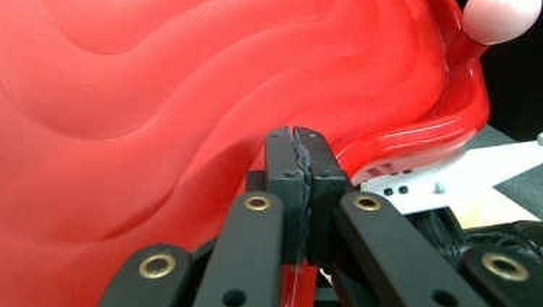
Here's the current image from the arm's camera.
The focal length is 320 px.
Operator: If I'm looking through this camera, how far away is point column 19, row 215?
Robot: 86 millimetres from the camera.
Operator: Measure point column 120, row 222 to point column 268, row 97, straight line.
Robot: Around 73 millimetres.
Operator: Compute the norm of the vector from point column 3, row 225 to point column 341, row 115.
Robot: Estimated: 129 millimetres.
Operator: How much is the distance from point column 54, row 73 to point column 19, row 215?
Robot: Looks like 43 millimetres.
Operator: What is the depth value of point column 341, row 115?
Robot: Close to 146 millimetres.
